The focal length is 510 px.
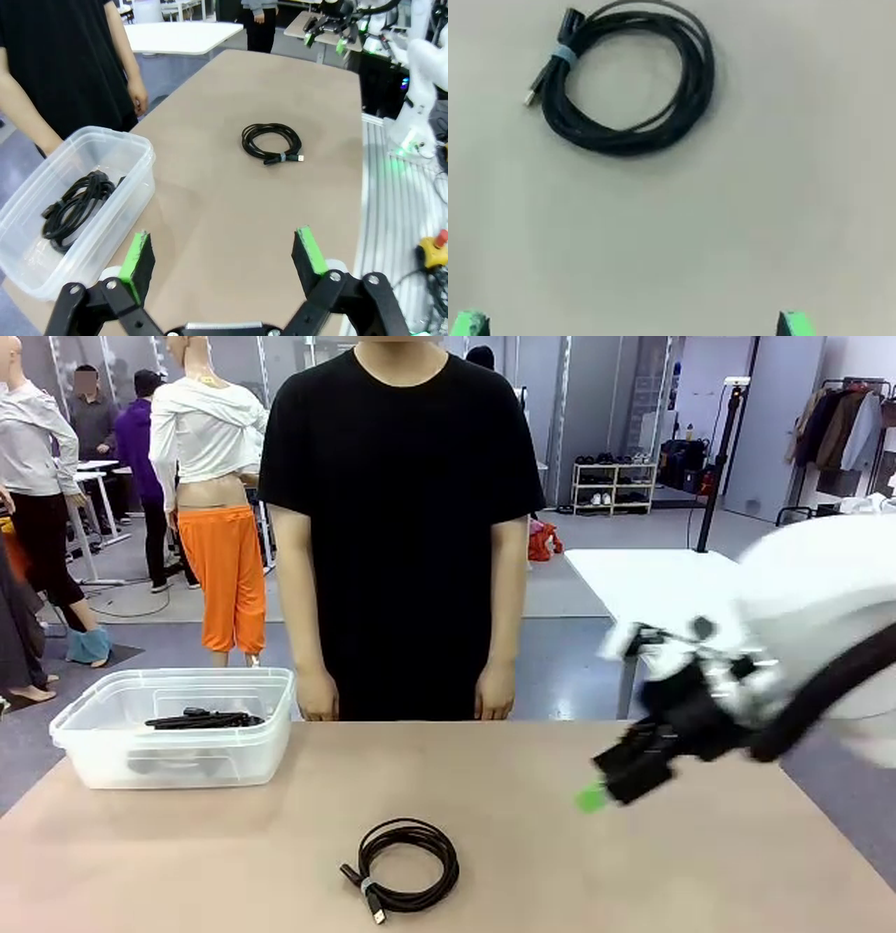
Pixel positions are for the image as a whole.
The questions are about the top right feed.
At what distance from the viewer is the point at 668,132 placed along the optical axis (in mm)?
369

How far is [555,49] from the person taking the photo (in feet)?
1.381

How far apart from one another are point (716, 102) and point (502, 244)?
195 millimetres

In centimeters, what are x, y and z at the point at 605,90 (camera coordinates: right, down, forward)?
(-5.3, -6.3, 40.2)

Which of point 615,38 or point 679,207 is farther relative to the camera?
point 615,38

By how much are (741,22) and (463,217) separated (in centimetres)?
27.8

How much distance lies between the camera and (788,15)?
1.377 ft

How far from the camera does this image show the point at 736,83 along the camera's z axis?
0.396 m

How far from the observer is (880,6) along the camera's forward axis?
42.0 cm

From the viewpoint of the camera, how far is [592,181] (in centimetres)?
37.2

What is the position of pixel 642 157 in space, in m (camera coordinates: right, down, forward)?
(-0.022, -0.008, 0.377)

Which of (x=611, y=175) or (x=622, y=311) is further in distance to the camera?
(x=611, y=175)

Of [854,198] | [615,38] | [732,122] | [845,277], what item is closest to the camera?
[845,277]

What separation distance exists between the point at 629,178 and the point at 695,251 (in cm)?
7.3

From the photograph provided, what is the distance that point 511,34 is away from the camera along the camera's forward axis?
0.433 m

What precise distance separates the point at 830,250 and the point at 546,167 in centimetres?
21.8

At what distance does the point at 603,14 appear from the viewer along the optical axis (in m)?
0.432
